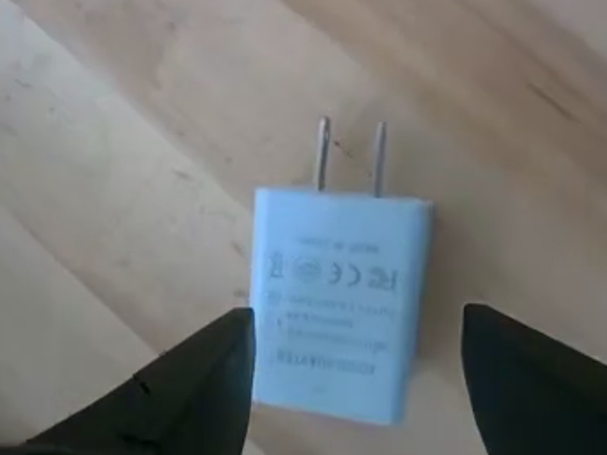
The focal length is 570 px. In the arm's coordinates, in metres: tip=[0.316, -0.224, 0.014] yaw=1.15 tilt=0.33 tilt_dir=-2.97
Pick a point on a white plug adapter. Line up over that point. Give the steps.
White plug adapter: at (341, 302)
Going straight down, the gripper lands at: (364, 321)
Gap right in the picture ≈ -0.005 m
Gap up in the picture ≈ 0.003 m
Picture right, in the arm's axes = (cos(yaw), sin(yaw)) = (cos(1.15), sin(1.15)) = (0.408, 0.913)
Picture up, in the arm's axes = (-sin(yaw), cos(yaw)) = (-0.913, 0.408)
Move = gap right × picture right + gap up × picture up = -0.005 × (0.408, 0.913) + 0.003 × (-0.913, 0.408) = (-0.005, -0.003) m
Target = tip + move = (0.316, -0.224) + (-0.005, -0.003) = (0.311, -0.227) m
Distance to move = √((-0.005)² + (-0.003)²) = 0.006 m
Lined up already (within 0.02 m)? 0.006 < 0.02, so yes
